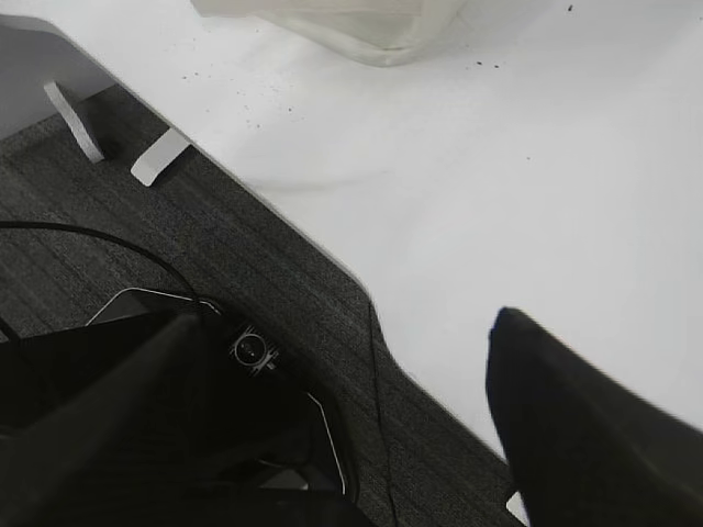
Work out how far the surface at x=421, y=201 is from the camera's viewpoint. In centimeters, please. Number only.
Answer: 33
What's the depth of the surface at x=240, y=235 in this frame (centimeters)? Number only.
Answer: 110
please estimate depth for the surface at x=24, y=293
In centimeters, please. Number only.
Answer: 109
